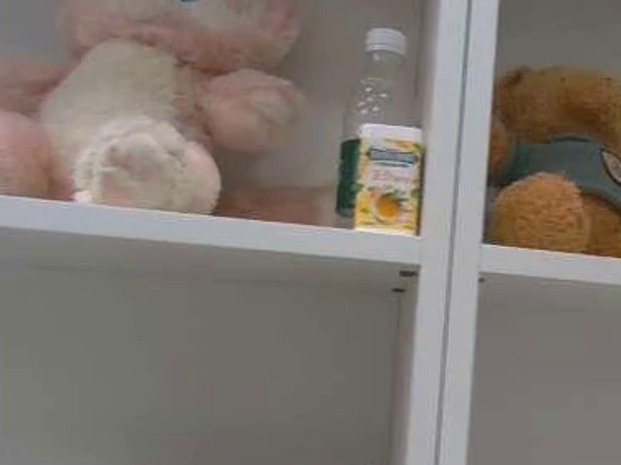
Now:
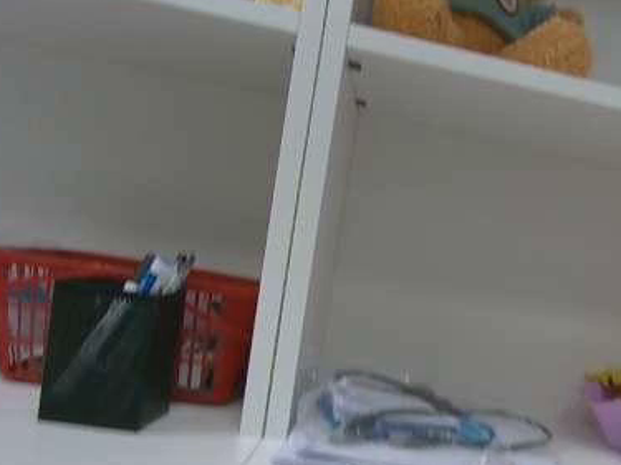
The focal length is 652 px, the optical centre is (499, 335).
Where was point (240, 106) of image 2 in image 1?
[303, 308]
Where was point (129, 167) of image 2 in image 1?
[178, 396]
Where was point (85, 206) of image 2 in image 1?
[127, 448]
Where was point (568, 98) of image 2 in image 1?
out of view
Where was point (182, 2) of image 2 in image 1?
[279, 246]
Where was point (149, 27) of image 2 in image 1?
[220, 261]
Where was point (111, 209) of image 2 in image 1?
[159, 447]
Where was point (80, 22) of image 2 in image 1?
[130, 259]
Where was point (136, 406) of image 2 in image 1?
out of view
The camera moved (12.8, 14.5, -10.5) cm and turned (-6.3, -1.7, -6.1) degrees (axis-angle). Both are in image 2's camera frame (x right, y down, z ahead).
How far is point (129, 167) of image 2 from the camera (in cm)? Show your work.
In image 1: (178, 396)
Lens distortion: small
With the camera's turn undone = (178, 396) rotated by (6.3, 1.7, 6.1) degrees = (201, 291)
Parallax in y = 291 - 167 = 124 px
Pixels from centre = 291 - 335 = -44 px
Depth = (focal length * move down - pixels from centre * move ahead) / parallax = (652 * 14.5 - (-44) * (-10.5)) / 124 = (9454 - 462) / 124 = 8992 / 124 = 72.5 cm
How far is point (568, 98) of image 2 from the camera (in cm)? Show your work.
In image 1: out of view, so can't triangulate
Depth ~ 55.2 cm
